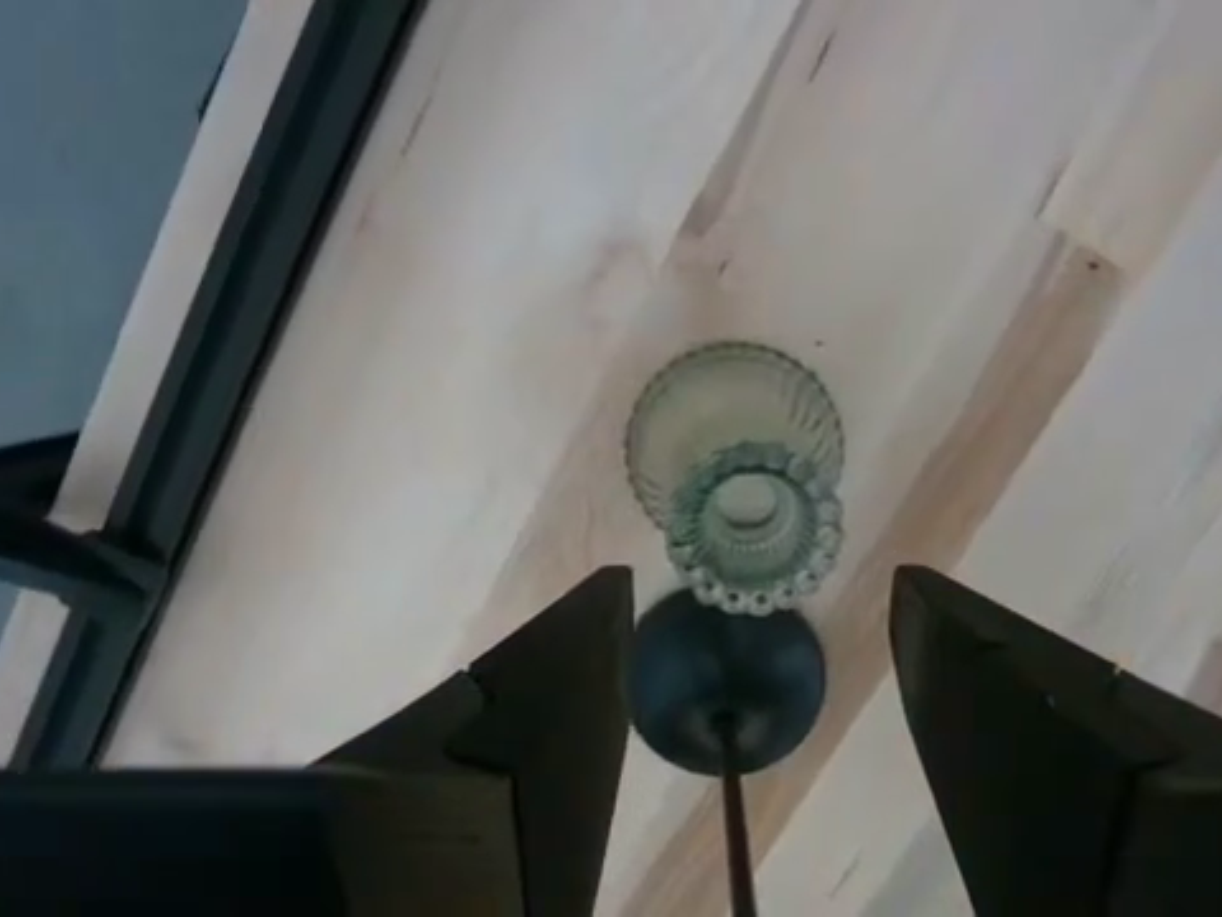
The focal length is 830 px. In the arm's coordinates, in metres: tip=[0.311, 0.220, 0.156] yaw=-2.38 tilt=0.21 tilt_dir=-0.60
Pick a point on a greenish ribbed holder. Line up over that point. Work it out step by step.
Greenish ribbed holder: pixel (757, 462)
Spot straight below the gripper: (754, 508)
Gap right in the picture ≈ 0.000 m
Gap up in the picture ≈ 0.011 m
Picture right, in the arm's axes = (cos(yaw), sin(yaw)) = (cos(-2.38), sin(-2.38)) = (-0.724, -0.690)
Picture up, in the arm's axes = (-sin(yaw), cos(yaw)) = (0.690, -0.724)
Move = gap right × picture right + gap up × picture up = 0.000 × (-0.724, -0.690) + 0.011 × (0.690, -0.724) = (0.008, -0.008) m
New position = tip + move = (0.311, 0.220) + (0.008, -0.008) = (0.319, 0.212) m
Distance to move = √(0.008² + (-0.008)²) = 0.011 m
Lined up already (within 0.02 m)? 0.011 < 0.02, so yes
